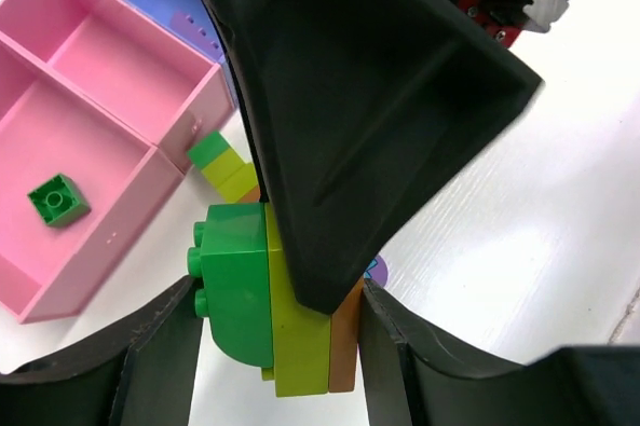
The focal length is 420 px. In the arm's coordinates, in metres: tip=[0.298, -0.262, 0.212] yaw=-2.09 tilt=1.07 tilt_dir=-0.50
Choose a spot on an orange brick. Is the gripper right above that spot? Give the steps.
Orange brick: pixel (345, 318)
Where the gripper would land: (279, 285)
Offset right in the image ≈ 0.022 m
Offset up in the image ≈ -0.012 m
Image right, in the arm's axes = (cos(yaw), sin(yaw)) = (cos(-2.09), sin(-2.09)) = (-0.496, -0.868)
Image up, in the arm's axes = (-sin(yaw), cos(yaw)) = (0.868, -0.496)
Move = offset right * image right + offset up * image up = 0.022 * (-0.496, -0.868) + (-0.012) * (0.868, -0.496) = (-0.021, -0.013) m
New position = tip + move = (0.298, -0.262) + (-0.021, -0.013) = (0.277, -0.275) m
Length of the move = sqrt((-0.021)^2 + (-0.013)^2) = 0.025 m
Lined up (within 0.02 m)? 0.025 >= 0.02, so no
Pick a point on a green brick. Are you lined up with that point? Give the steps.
Green brick: pixel (228, 257)
Where the gripper would land: (279, 285)
Offset right in the image ≈ -0.012 m
Offset up in the image ≈ 0.006 m
Image right, in the arm's axes = (cos(yaw), sin(yaw)) = (cos(-2.09), sin(-2.09)) = (-0.496, -0.868)
Image up, in the arm's axes = (-sin(yaw), cos(yaw)) = (0.868, -0.496)
Move = offset right * image right + offset up * image up = -0.012 * (-0.496, -0.868) + 0.006 * (0.868, -0.496) = (0.011, 0.007) m
New position = tip + move = (0.298, -0.262) + (0.011, 0.007) = (0.309, -0.255) m
Length of the move = sqrt(0.011^2 + 0.007^2) = 0.013 m
Lined up (within 0.02 m)? 0.013 < 0.02, so yes
